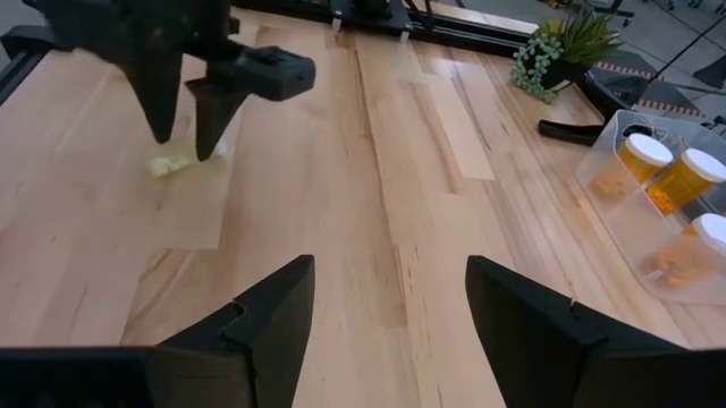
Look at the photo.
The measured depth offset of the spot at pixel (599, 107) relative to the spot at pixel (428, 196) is 0.200 m.
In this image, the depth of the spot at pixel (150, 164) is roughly 0.309 m.
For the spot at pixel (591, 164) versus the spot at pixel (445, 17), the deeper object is the spot at pixel (445, 17).
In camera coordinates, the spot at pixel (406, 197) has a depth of 0.352 m.
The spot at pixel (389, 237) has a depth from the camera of 0.317 m.
